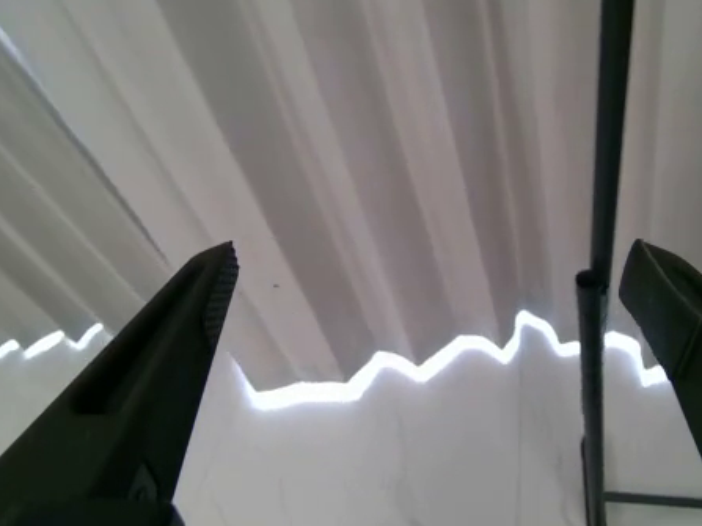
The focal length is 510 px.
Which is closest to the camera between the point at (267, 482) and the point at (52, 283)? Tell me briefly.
The point at (267, 482), by the look of it.
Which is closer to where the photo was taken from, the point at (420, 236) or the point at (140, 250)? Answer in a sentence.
The point at (420, 236) is nearer the lens.
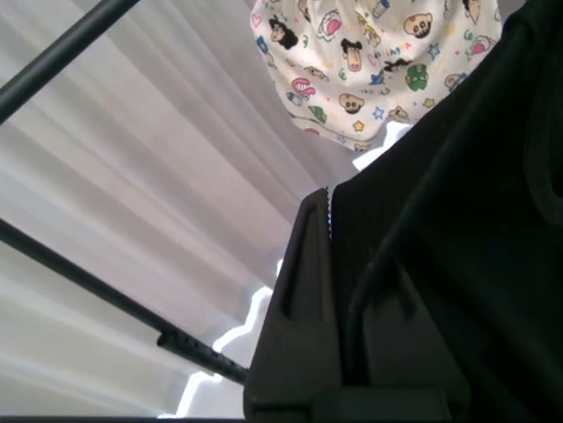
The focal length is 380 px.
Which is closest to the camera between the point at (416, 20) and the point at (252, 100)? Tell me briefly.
The point at (416, 20), by the look of it.
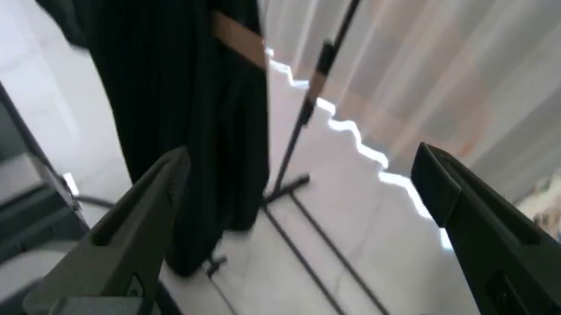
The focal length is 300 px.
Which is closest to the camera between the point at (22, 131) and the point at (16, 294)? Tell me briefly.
The point at (16, 294), by the look of it.
